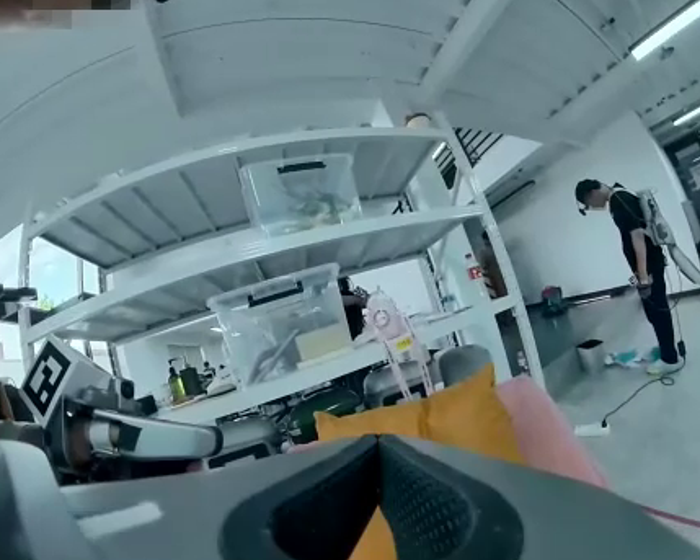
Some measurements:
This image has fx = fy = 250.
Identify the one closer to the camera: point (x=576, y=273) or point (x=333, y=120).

point (x=333, y=120)

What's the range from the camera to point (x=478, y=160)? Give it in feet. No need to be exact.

13 feet

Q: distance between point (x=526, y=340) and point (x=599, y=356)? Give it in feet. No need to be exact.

6 feet

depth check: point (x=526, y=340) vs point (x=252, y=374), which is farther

point (x=526, y=340)

